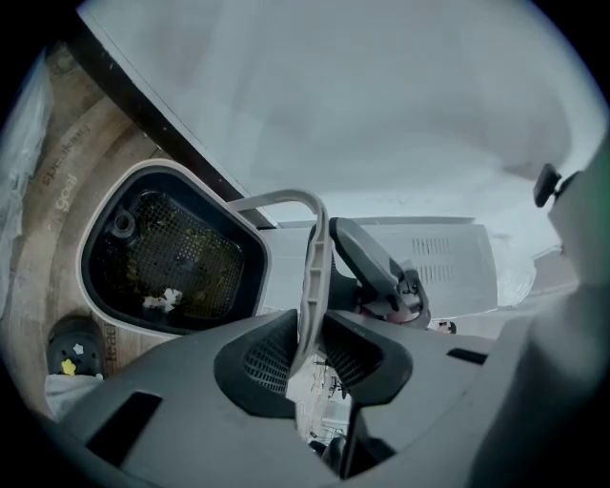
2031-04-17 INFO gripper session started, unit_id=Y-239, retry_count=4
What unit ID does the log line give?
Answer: The log line gives the unit ID as Y-239.
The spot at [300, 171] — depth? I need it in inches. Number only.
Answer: 11.8
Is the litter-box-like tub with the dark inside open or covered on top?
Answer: The tub is open on top, so its inside can be seen.
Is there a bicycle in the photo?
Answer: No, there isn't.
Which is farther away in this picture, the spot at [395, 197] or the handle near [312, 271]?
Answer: spot at [395, 197]
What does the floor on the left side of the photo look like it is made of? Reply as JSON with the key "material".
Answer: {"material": "wood"}
